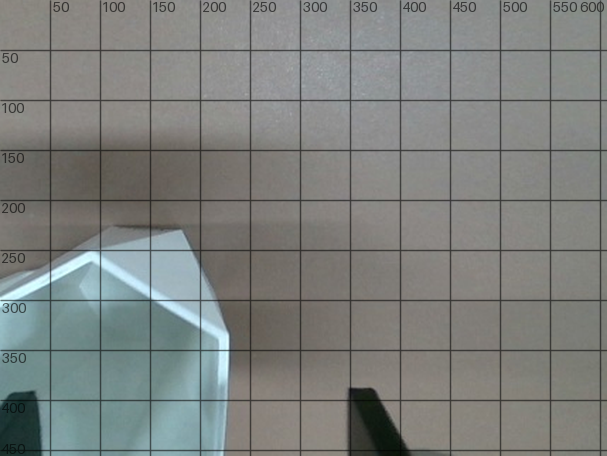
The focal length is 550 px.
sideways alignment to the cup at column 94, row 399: Left: 4.0cm
